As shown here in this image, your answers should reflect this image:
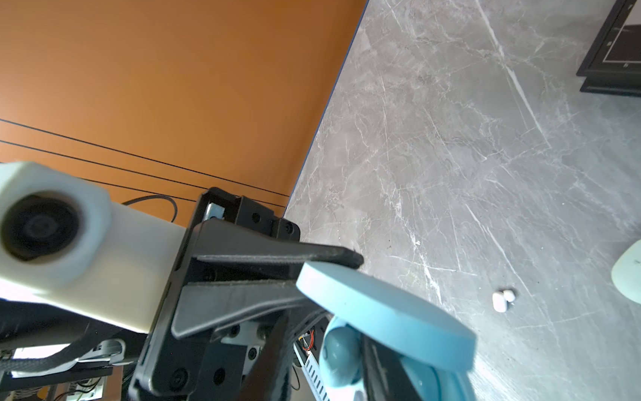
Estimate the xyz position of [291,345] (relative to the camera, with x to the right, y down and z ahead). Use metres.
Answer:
(-0.012, 0.057, 0.111)

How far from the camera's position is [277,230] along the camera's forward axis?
175 mm

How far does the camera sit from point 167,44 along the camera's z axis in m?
0.514

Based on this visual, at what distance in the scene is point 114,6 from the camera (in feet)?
1.502

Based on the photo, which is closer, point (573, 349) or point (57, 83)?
point (573, 349)

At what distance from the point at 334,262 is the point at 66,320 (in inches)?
6.53

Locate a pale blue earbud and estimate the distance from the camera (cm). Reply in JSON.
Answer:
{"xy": [340, 355], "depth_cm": 9.3}

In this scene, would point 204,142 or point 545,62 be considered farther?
point 204,142

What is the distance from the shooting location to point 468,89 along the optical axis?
38.5 centimetres

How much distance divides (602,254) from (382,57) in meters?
0.483

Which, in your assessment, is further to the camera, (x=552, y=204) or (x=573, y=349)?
(x=552, y=204)

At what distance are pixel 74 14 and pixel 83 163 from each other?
257mm

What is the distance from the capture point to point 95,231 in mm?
98

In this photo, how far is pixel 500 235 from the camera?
320 millimetres

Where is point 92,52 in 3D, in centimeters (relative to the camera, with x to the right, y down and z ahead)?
(-42.6, -26.2, 46.8)

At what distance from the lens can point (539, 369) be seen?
276mm

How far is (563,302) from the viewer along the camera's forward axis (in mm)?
268

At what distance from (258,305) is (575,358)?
338mm
